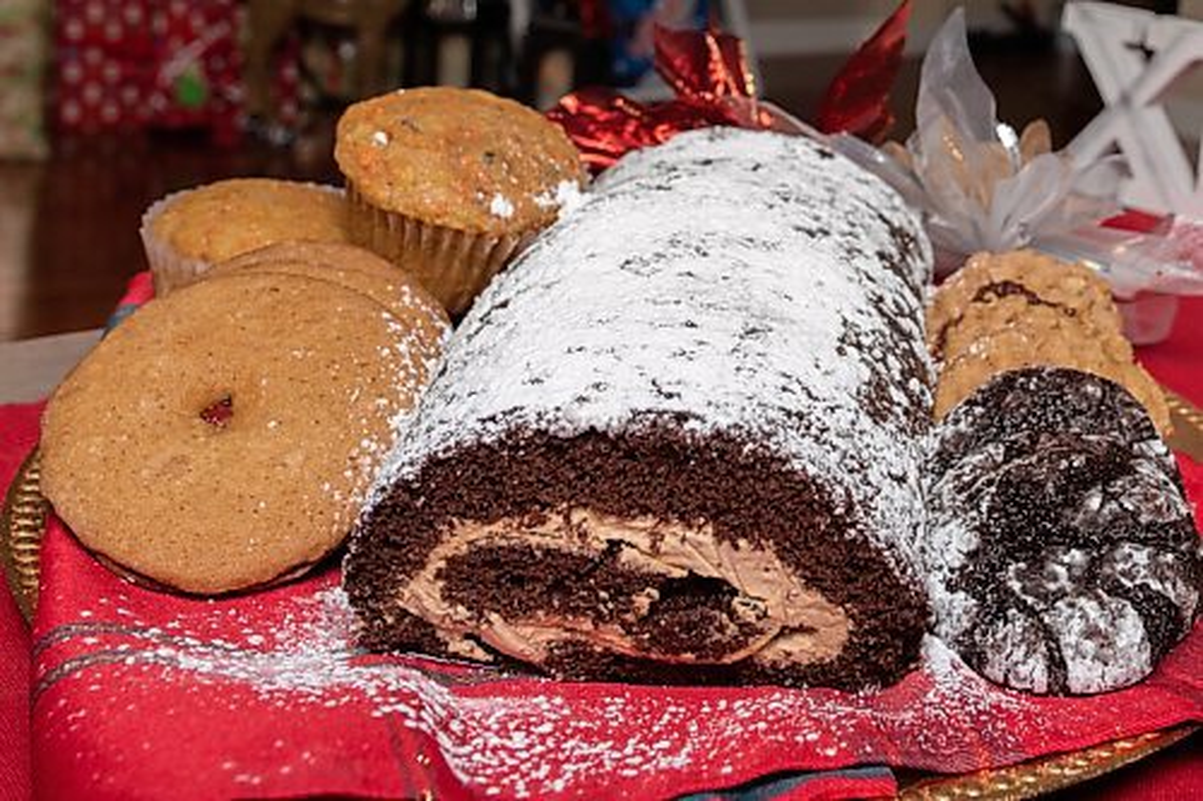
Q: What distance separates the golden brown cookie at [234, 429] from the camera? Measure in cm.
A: 57.2 cm.
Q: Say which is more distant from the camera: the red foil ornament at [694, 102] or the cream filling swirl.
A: The red foil ornament.
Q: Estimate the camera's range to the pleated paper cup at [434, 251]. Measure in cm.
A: 68.6 cm.
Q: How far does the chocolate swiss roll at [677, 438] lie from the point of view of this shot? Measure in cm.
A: 52.4 cm.
